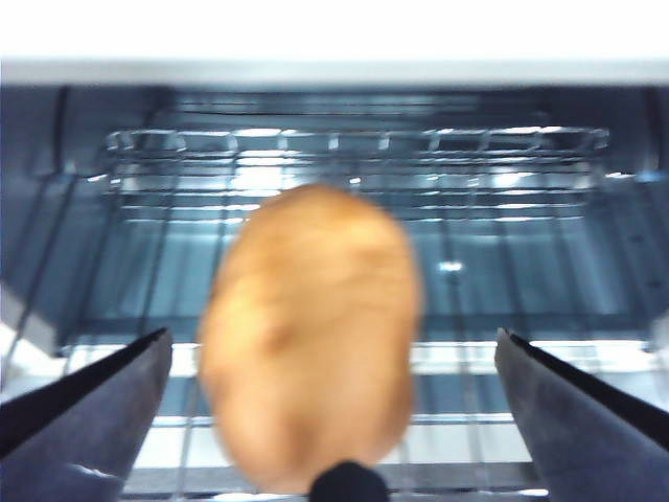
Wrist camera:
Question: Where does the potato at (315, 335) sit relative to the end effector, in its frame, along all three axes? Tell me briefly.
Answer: Travel 8 millimetres left, 0 millimetres up and 3 millimetres forward.

